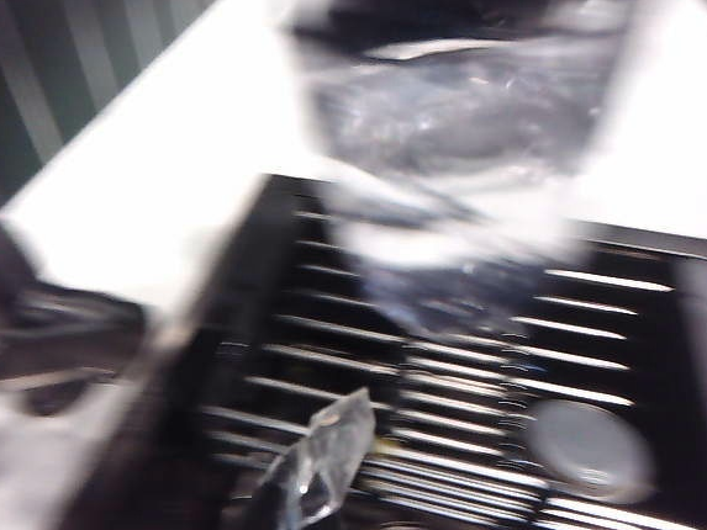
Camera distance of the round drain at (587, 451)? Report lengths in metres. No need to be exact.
0.38 m.
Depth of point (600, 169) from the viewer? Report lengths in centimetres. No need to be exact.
Around 53 cm.
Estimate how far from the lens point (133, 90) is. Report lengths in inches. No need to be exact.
Close to 20 in.
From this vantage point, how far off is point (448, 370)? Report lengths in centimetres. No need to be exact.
It's roughly 45 cm from the lens.
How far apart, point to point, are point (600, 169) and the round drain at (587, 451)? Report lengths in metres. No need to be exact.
Best guess: 0.27 m.
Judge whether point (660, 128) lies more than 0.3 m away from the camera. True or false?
true
